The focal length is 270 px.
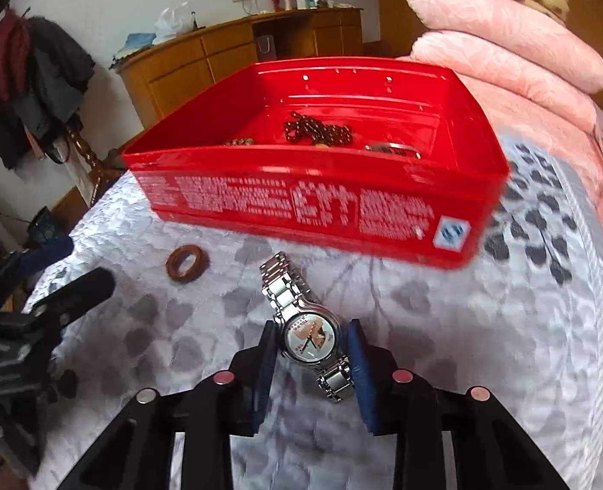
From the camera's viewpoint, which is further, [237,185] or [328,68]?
[328,68]

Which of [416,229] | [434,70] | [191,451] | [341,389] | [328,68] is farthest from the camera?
[328,68]

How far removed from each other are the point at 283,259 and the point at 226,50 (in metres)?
1.73

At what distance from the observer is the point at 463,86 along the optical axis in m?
0.17

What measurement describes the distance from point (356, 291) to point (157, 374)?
125 millimetres

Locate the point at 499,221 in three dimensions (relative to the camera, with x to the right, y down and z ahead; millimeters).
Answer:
(145, -20, 155)

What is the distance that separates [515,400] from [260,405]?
125 millimetres

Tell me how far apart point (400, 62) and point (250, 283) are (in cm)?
28.1

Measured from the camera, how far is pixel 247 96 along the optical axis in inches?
11.57

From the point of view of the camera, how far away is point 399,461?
0.04 meters

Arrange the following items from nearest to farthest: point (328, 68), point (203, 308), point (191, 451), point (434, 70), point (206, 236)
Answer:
point (191, 451) < point (203, 308) < point (206, 236) < point (434, 70) < point (328, 68)

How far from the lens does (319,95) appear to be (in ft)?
0.98

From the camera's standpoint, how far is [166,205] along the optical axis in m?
0.18

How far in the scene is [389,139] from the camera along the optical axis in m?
0.24

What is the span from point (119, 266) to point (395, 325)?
21.0 centimetres

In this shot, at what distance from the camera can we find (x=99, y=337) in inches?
5.59

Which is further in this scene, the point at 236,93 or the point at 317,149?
the point at 236,93

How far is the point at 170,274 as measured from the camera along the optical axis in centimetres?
16.2

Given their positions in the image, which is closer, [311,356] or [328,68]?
[311,356]

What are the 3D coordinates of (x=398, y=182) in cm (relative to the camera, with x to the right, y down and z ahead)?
(4.2, -2.8, 10.8)

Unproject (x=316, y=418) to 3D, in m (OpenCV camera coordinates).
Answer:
(0.006, 0.079, 0.102)

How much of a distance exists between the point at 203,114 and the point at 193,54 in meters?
1.43

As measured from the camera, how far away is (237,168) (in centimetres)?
13.3
